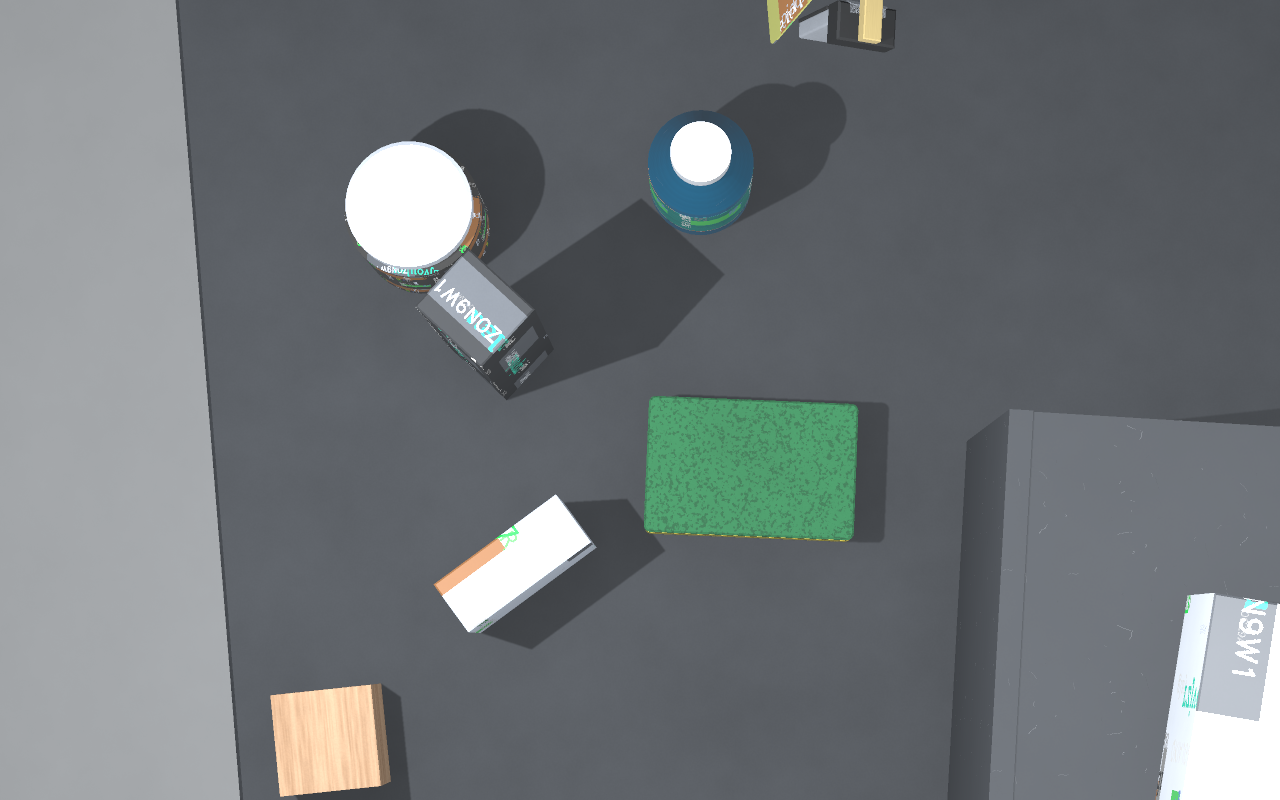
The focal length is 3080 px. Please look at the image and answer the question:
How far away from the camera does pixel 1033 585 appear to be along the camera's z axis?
1.382 metres

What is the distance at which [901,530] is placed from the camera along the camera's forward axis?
1605mm

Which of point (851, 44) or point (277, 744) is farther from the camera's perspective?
point (277, 744)

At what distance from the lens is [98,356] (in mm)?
2229

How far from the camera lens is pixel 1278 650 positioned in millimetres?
1305

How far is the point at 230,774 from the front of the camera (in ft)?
7.229

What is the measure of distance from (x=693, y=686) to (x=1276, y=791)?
385 millimetres

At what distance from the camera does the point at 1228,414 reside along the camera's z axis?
5.273 ft

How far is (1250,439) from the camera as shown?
4.547 feet

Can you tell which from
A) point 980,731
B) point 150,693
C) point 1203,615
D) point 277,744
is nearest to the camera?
point 1203,615

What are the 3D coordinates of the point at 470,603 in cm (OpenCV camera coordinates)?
(-8.4, 10.0, 151.9)

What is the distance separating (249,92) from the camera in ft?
5.348

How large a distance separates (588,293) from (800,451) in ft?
0.467

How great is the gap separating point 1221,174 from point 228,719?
910mm

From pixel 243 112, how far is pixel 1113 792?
1.938ft

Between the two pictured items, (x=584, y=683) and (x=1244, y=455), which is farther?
(x=584, y=683)

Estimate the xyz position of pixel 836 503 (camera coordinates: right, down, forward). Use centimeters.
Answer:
(10.1, 5.3, 157.7)
